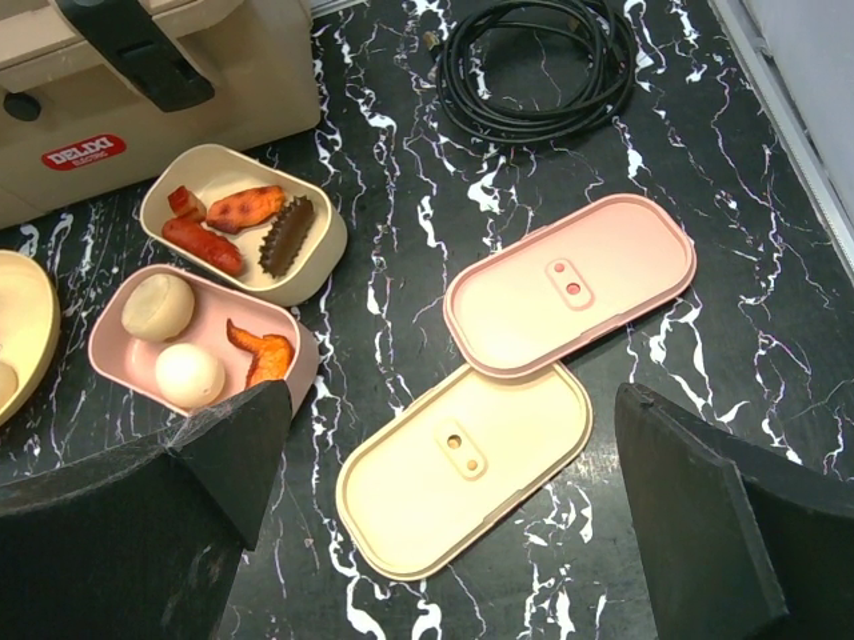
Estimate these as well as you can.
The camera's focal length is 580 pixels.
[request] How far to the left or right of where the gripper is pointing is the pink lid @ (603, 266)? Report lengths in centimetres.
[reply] Right by 10.5 centimetres
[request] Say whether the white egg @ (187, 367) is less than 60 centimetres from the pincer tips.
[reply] Yep
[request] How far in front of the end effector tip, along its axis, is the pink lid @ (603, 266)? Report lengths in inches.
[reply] About 9.0 inches
